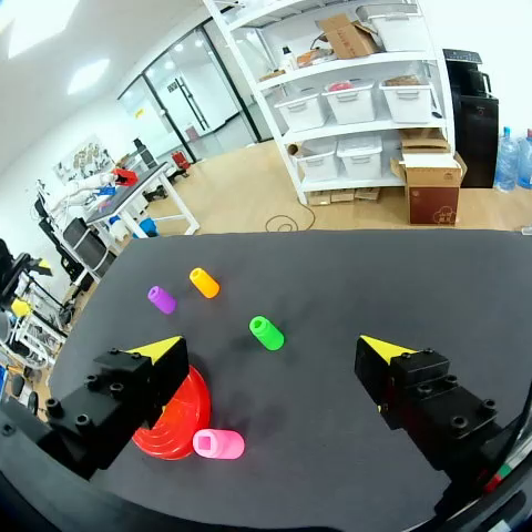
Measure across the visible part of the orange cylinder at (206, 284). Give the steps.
True span ≈ 6.0 cm
Edge pixels: (192, 270), (216, 294)
Apparent span = √((216 - 192)² + (294 - 270)²) = 34 px
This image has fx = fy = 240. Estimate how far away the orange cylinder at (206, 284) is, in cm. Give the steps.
Distance = focal length · true span / apparent span = 240 · 6.0 / 34 = 42.4 cm
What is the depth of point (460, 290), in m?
0.24
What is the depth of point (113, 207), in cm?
141.8
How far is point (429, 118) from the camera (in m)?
1.00
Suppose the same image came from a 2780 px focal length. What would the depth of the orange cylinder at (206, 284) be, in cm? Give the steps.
Distance = focal length · true span / apparent span = 2780 · 6.0 / 34 = 490.6 cm
